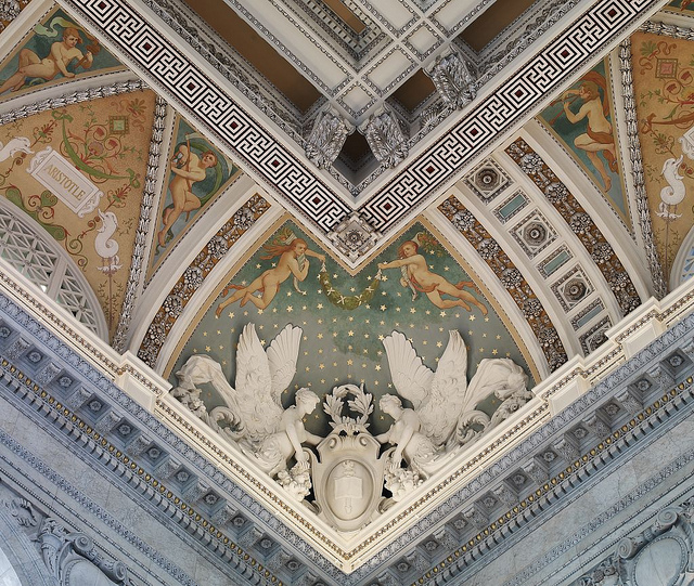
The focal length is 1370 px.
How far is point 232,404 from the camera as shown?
51.1 ft

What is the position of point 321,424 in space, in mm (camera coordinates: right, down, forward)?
(-299, 1540, 16109)

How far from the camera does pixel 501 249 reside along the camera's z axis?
621 inches

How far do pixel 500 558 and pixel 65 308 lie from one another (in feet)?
17.3

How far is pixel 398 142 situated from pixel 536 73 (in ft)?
5.31

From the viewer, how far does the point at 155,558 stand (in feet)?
43.0

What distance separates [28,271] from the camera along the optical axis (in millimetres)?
14578

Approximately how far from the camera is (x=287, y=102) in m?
15.4

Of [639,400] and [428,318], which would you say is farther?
[428,318]

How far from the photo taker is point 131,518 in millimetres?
13164

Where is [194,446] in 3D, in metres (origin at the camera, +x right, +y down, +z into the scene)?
(-1.53, 1.55, 13.78)

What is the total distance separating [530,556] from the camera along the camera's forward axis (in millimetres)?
13258

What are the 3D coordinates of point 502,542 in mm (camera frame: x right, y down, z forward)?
(1539, 2467, 13578)

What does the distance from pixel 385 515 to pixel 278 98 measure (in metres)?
4.77

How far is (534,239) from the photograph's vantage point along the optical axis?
15.7m

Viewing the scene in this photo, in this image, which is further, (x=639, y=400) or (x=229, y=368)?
(x=229, y=368)

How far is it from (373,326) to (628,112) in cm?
385

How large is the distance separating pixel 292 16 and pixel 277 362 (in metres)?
4.01

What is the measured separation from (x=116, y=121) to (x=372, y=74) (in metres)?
2.93

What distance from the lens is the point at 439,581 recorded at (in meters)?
13.9
